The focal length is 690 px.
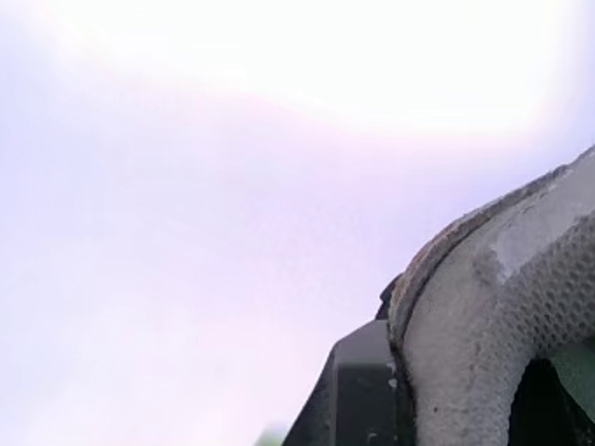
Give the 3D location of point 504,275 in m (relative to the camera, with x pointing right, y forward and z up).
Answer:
(0.020, 0.066, -0.005)

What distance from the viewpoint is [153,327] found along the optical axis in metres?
0.629

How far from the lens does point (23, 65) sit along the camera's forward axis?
57.1cm

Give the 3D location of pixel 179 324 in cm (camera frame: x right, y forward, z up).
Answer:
(-10.8, 63.8, -9.3)

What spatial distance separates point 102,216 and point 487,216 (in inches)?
22.05

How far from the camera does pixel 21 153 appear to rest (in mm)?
581

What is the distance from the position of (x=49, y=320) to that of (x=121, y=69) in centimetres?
21.8

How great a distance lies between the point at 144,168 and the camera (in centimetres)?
61.8

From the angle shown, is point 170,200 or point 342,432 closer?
point 342,432

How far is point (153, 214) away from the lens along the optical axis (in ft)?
2.043

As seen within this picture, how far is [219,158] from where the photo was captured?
2.098ft

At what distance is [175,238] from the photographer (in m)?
0.631

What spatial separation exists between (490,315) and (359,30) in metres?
0.625

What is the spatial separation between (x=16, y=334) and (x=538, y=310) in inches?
23.49

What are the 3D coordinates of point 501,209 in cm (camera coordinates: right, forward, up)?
(2.5, 8.4, 0.2)

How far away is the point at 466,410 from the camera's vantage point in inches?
2.42

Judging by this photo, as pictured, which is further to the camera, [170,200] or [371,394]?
[170,200]

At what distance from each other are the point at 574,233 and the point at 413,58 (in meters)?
0.649

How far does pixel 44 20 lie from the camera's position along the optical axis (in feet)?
1.871

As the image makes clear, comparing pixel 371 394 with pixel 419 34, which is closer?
pixel 371 394
